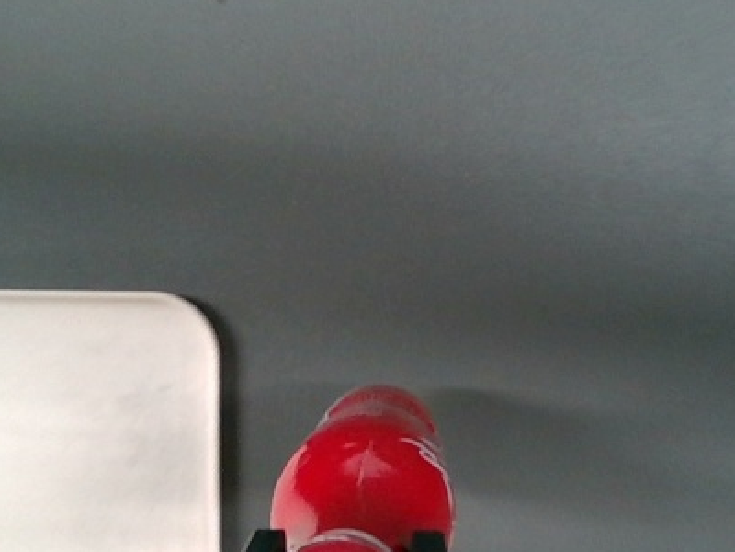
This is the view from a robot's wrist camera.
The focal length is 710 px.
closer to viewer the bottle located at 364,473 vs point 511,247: the bottle located at 364,473
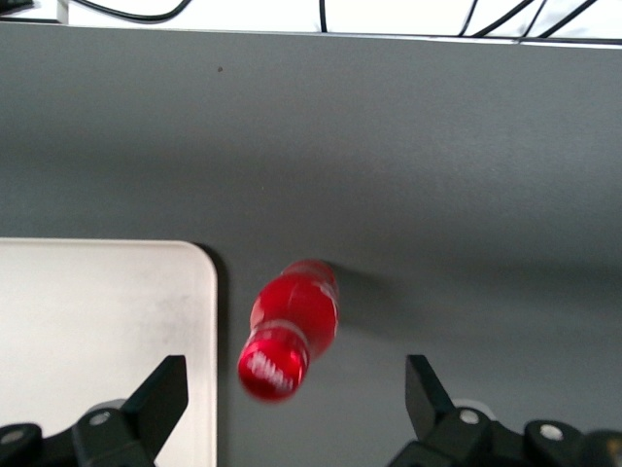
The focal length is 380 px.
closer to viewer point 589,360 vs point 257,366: point 257,366
